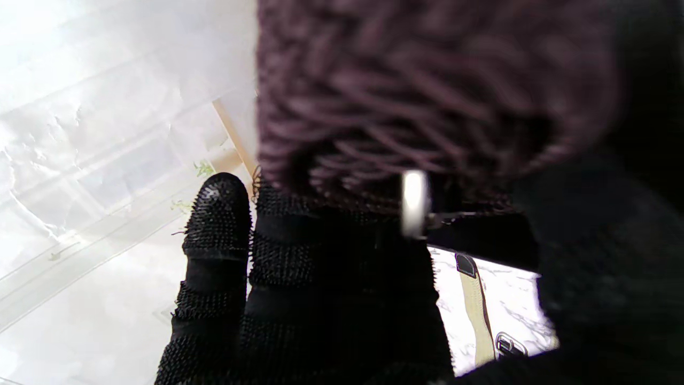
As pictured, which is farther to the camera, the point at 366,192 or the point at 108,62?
the point at 108,62

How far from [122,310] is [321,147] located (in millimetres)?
445

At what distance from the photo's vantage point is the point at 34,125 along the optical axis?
26.2cm

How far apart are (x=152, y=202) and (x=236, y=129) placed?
0.446 feet

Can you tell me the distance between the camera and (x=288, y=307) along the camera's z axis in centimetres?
7.7

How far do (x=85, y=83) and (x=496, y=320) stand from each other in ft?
1.899

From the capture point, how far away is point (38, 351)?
329 millimetres

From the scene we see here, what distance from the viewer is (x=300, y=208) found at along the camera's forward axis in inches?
3.10

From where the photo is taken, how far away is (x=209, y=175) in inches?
15.09

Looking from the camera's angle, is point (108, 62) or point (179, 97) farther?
point (179, 97)

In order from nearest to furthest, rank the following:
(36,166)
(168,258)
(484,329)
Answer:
1. (36,166)
2. (168,258)
3. (484,329)

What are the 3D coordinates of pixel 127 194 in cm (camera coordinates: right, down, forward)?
(-23.4, -0.2, 32.8)

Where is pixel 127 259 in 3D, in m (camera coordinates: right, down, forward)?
(-0.253, 0.077, 0.355)

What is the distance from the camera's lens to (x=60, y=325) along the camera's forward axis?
33.4 centimetres

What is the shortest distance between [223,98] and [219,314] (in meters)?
0.324

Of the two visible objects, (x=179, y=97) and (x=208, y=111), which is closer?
(x=179, y=97)

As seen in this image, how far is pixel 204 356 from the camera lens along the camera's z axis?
0.089 metres

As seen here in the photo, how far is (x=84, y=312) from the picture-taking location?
0.347 metres

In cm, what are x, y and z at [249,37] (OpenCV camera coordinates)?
(-10.6, -19.8, 36.3)

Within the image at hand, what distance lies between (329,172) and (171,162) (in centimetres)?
34.0

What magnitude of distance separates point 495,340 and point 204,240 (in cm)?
50.8

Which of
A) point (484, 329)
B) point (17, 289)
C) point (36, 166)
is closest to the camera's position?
point (36, 166)

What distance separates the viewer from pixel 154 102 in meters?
0.316
